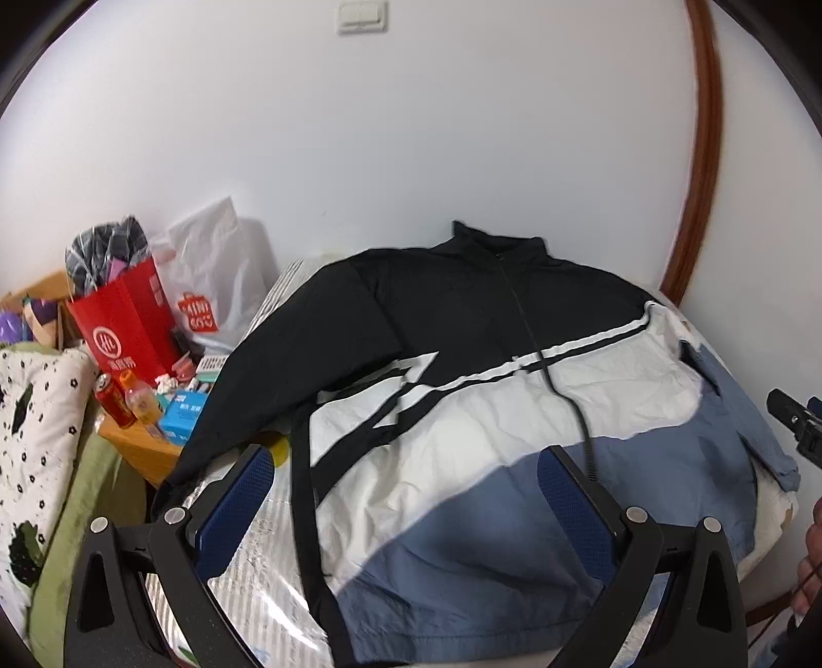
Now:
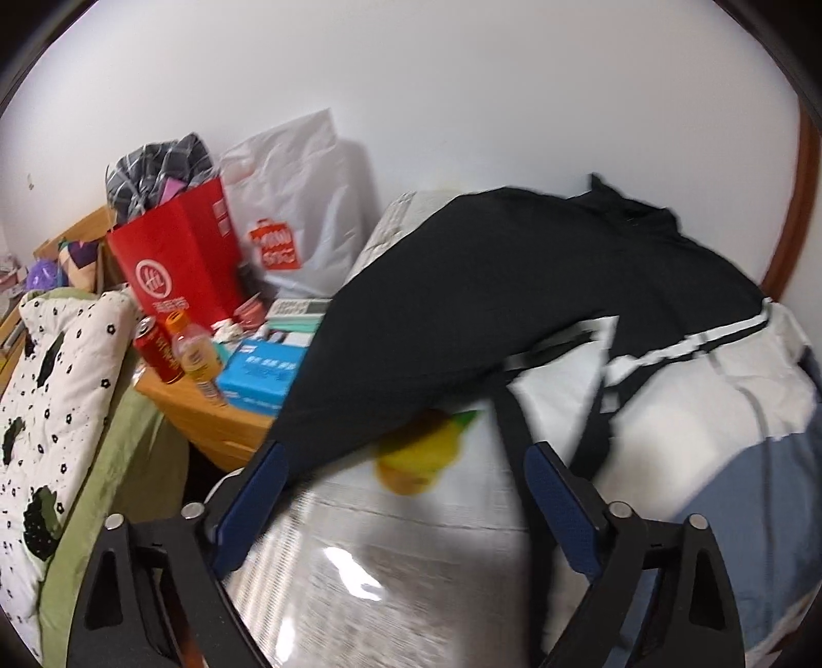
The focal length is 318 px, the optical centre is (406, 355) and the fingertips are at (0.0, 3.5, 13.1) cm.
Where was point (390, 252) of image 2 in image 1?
[264, 322]
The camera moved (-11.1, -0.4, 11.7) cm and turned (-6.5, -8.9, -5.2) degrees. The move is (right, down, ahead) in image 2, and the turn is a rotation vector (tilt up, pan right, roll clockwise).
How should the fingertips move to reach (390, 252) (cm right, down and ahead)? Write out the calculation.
Same point in image 1: (264, 322)
Lens distortion: too large to triangulate
Estimated depth ≈ 31.5 cm
Right of the camera ≈ -1.7 cm
Down from the camera ≈ -10.6 cm
Offset = (right, down, depth) - fingertips = (-1.7, -10.6, 31.5) - (0.0, 3.5, 13.1) = (-1.7, -14.1, 18.4) cm
Would closing now pinch that exact spot? no
